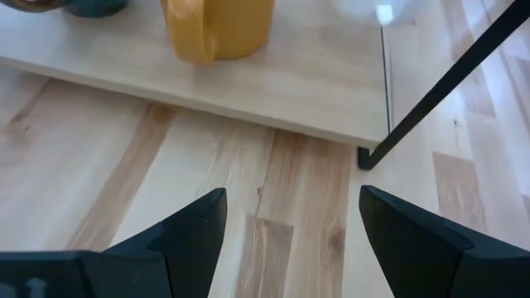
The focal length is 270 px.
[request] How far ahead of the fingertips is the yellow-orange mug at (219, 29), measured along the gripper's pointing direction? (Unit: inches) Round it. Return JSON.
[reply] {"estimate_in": 5}
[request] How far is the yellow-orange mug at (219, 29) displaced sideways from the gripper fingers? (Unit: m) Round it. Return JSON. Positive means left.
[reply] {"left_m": 0.05}
